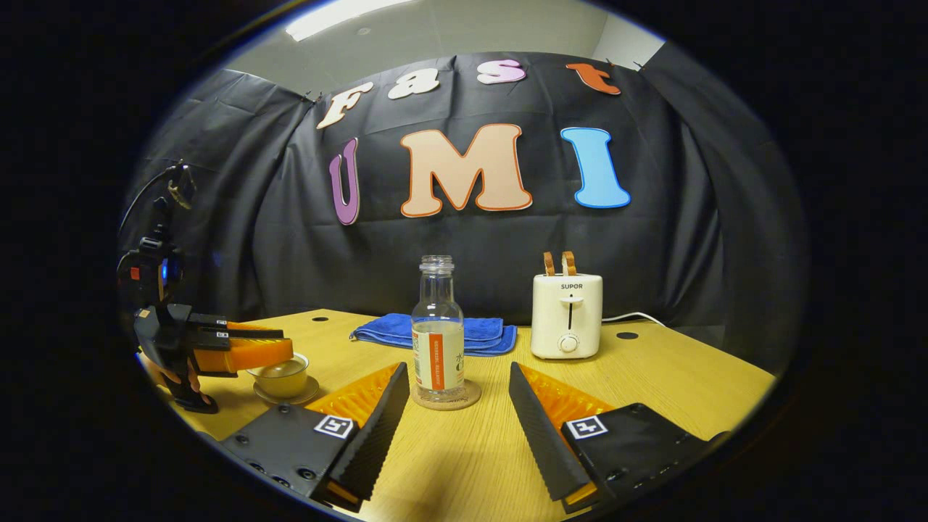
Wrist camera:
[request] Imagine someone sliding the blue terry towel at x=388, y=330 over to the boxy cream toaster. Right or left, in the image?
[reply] right
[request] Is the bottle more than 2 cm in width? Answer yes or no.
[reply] yes
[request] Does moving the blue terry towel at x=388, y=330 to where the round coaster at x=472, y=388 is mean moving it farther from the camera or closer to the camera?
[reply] closer
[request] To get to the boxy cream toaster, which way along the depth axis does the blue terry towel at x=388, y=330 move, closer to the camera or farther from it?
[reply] closer
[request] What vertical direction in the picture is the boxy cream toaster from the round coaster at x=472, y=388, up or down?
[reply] up
